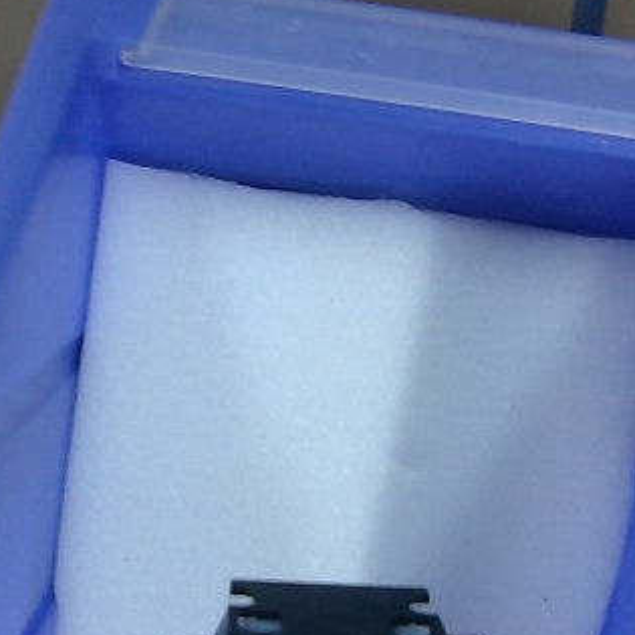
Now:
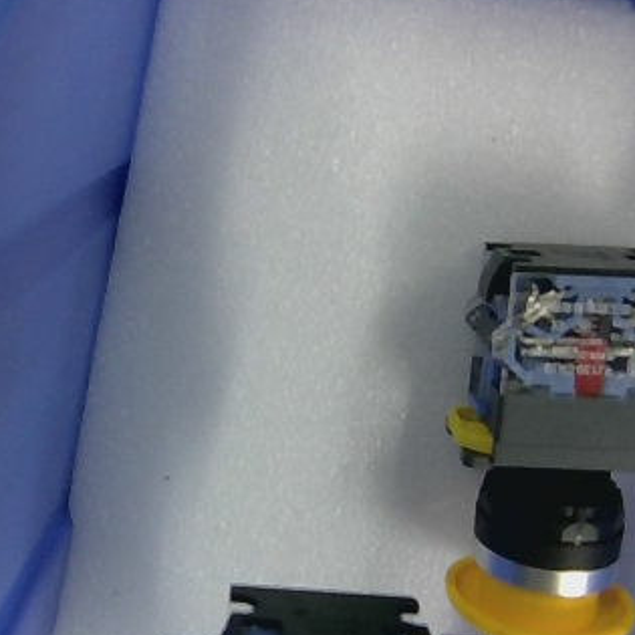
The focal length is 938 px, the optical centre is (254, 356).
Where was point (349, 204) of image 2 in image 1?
[238, 350]
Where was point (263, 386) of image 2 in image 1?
[190, 484]
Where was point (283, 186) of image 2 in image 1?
[191, 342]
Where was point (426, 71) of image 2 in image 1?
[280, 258]
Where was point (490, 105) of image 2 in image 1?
[326, 277]
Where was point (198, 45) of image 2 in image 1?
[124, 253]
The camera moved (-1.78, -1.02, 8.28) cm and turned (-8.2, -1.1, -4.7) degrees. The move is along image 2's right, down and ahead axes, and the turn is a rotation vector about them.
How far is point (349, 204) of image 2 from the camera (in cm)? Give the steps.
Match in image 1: (238, 350)
Lens distortion: small
With the camera's turn undone = (238, 350) rotated by (8.2, 1.1, 4.7) degrees = (262, 214)
Disparity in x = 262 − 349 = -87 px
Pixels from centre = 262 − 254 = 8 px
Depth = (focal length × move right − pixels from centre × move ahead) / disparity = (938 × (-1.78) − 8 × 8.28) / (-87) = (-1669.64 − 66.24) / (-87) = -1735.88 / (-87) = 20.0 cm
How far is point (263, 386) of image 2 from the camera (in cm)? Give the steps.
Match in image 1: (190, 484)
Lens distortion: small
With the camera's turn undone = (190, 484) rotated by (8.2, 1.1, 4.7) degrees = (204, 344)
Disparity in x = 204 − 263 = -59 px
Pixels from centre = 204 − 254 = -50 px
Depth = (focal length × move right − pixels from centre × move ahead) / disparity = (938 × (-1.78) − (-50) × 8.28) / (-59) = (-1669.64 − (-414)) / (-59) = -1255.64 / (-59) = 21.3 cm
